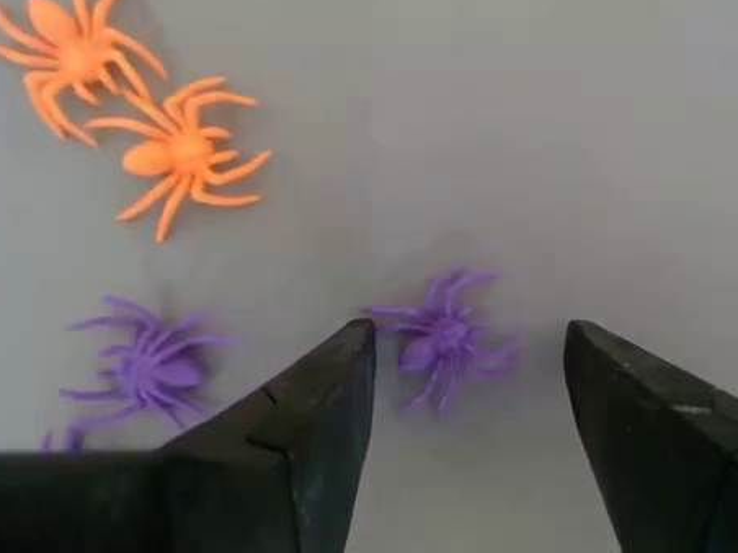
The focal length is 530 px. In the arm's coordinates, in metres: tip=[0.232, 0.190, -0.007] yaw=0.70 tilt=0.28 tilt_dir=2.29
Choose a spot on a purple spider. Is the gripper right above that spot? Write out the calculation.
Purple spider: at (441, 346)
Where the gripper would land: (474, 350)
Offset right in the picture ≈ -0.006 m
Offset up in the picture ≈ 0.000 m
Picture right, in the arm's axes = (cos(yaw), sin(yaw)) = (cos(0.70), sin(0.70)) = (0.765, 0.644)
Picture up, in the arm's axes = (-sin(yaw), cos(yaw)) = (-0.644, 0.765)
Move = offset right · picture right + offset up · picture up = -0.006 · (0.765, 0.644) + 0.000 · (-0.644, 0.765) = (-0.005, -0.004) m
Target = tip + move = (0.232, 0.190) + (-0.005, -0.004) = (0.227, 0.186) m
Length of the move = √((-0.005)² + (-0.004)²) = 0.006 m
Lined up (within 0.02 m)? 0.006 < 0.02, so yes
